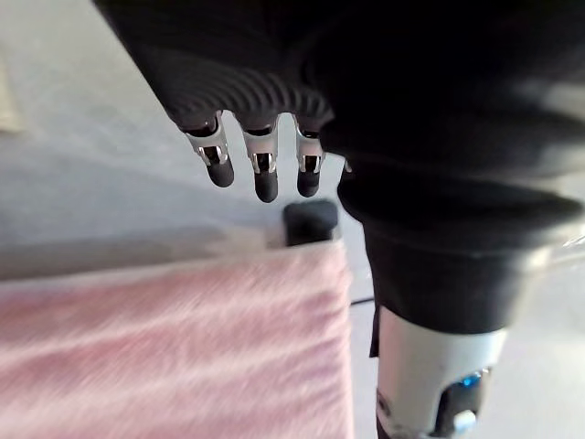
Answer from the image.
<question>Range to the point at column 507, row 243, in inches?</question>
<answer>2.2 inches</answer>
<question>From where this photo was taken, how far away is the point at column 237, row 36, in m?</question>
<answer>0.058 meters</answer>
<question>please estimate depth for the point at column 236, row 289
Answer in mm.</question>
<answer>210 millimeters</answer>
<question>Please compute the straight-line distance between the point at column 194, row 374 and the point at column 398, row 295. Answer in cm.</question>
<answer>20.2 centimeters</answer>
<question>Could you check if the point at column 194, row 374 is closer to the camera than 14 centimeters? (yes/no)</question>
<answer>no</answer>
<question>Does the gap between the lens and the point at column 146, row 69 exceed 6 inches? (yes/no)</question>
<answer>no</answer>
